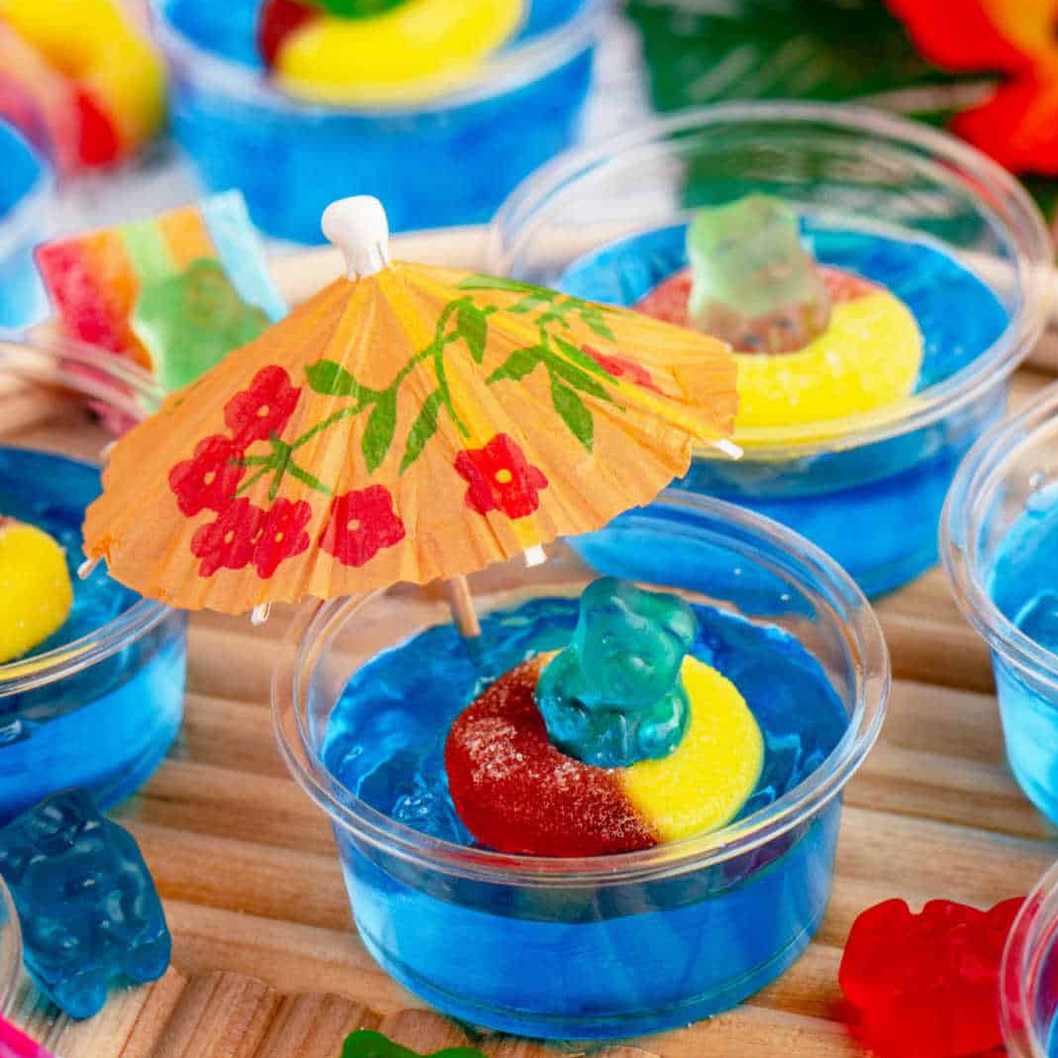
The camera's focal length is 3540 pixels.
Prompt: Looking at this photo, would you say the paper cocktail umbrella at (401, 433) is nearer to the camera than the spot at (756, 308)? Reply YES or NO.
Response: YES

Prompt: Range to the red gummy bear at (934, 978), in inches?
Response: about 15.8 inches

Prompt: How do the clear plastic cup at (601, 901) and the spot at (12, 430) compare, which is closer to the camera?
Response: the clear plastic cup at (601, 901)

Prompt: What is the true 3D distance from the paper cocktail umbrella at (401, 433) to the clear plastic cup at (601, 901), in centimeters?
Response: about 5.6 centimeters

